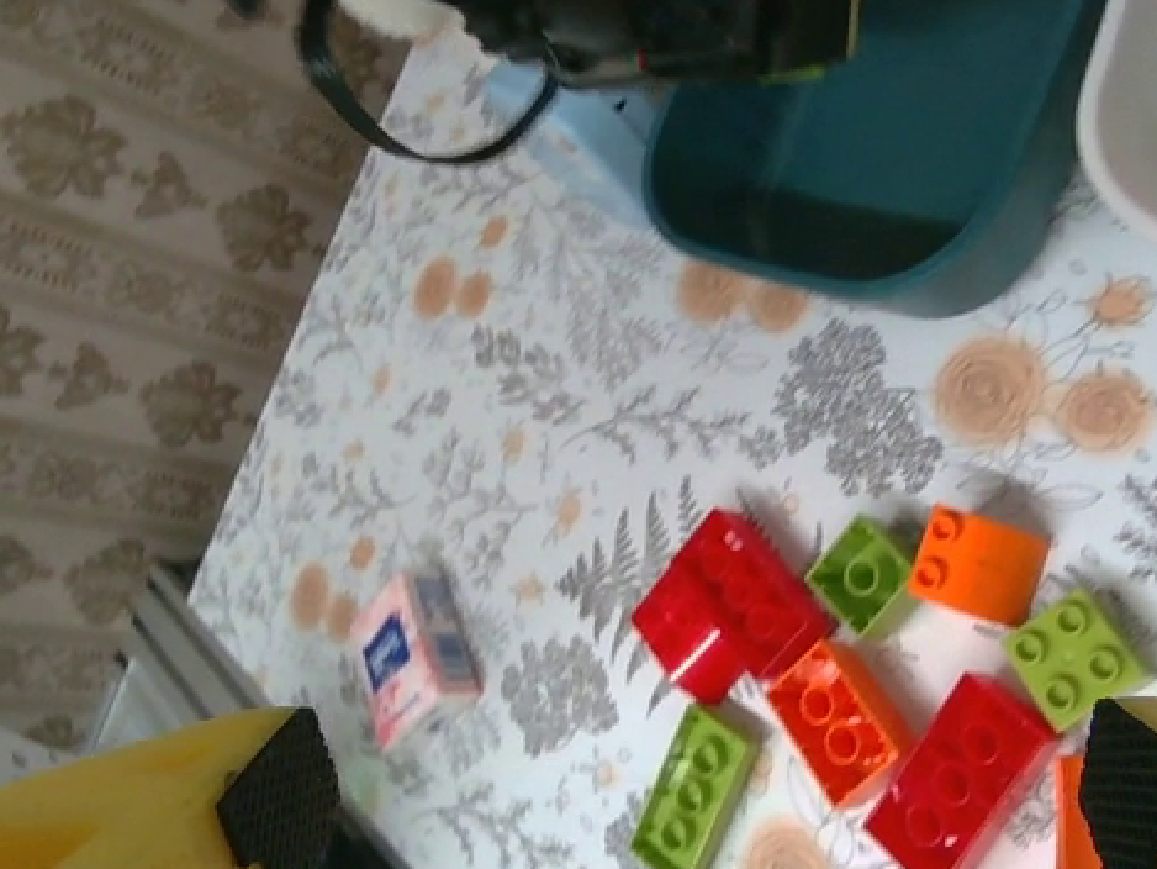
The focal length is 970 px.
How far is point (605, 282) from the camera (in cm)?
49.4
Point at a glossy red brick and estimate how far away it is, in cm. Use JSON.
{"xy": [978, 759], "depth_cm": 29.9}
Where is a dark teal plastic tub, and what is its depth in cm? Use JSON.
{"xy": [891, 183], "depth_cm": 39.6}
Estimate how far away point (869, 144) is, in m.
0.409
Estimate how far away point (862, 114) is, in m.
0.415
